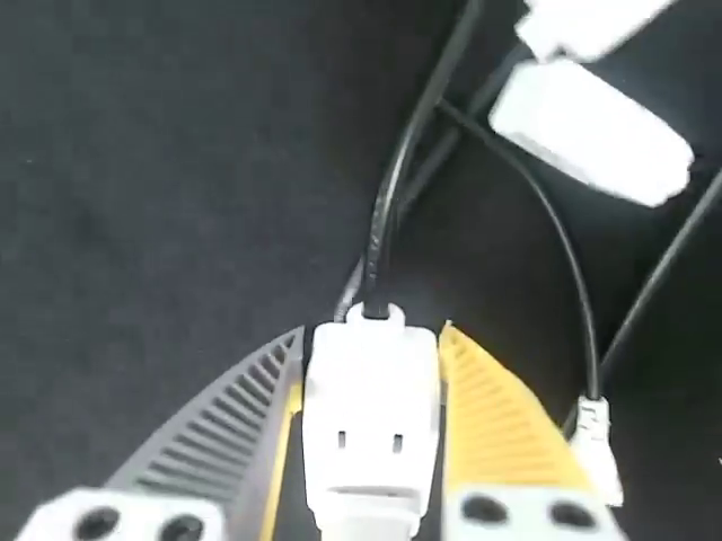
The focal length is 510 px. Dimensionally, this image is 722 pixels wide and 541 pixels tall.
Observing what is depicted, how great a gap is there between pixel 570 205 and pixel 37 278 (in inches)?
7.29

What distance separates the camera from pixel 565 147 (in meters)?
0.13

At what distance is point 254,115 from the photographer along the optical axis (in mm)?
162

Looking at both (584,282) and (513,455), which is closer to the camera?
(513,455)

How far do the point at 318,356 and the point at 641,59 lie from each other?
129 mm

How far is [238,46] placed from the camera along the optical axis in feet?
0.51

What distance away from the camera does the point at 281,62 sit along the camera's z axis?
0.16m

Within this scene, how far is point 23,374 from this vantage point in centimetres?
19.7

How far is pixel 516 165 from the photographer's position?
16.4 centimetres

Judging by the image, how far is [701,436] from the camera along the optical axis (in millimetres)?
195

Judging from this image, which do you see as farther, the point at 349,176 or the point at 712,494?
the point at 712,494

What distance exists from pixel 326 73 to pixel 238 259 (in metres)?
0.07

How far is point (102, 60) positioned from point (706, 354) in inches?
8.91

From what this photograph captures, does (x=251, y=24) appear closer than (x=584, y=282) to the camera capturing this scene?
Yes

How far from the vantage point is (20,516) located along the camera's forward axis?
22.0 cm

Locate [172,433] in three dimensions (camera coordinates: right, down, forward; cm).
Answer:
(-3.1, 2.9, 8.9)

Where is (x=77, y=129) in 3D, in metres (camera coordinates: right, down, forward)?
(-0.087, -0.043, 0.165)
